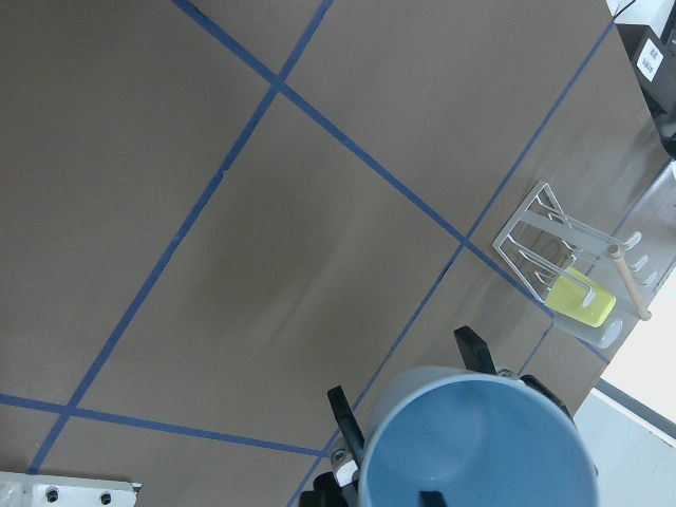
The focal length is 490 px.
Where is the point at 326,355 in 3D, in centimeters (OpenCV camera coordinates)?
(-1.6, 13.7, 67.9)

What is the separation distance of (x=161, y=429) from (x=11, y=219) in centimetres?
29.4

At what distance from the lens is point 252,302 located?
0.575 meters

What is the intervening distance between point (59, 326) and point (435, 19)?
1.677 feet

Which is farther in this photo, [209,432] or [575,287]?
[575,287]

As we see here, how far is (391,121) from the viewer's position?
58.1cm

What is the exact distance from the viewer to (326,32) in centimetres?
49.2

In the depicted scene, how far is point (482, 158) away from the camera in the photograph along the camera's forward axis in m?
0.694

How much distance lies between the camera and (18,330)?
1.452 feet

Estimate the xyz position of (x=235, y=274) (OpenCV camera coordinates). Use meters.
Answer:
(-0.115, 0.020, 0.546)

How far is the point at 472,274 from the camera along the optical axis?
0.791m

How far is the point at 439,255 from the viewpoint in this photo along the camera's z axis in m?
0.727

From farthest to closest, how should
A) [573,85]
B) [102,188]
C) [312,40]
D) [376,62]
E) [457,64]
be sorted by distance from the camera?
[573,85] > [457,64] > [376,62] > [312,40] > [102,188]

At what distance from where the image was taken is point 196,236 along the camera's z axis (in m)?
0.503

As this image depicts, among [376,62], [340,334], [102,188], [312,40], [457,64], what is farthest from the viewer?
[340,334]

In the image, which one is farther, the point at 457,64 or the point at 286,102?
the point at 457,64

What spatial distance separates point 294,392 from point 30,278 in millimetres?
361

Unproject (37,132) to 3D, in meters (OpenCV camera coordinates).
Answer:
(-0.241, -0.099, 0.391)

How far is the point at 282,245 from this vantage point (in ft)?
1.856

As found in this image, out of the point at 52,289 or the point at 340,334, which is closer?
the point at 52,289

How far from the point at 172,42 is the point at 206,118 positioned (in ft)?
0.230

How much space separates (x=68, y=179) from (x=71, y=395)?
22.4cm

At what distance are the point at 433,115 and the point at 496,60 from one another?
0.386 ft
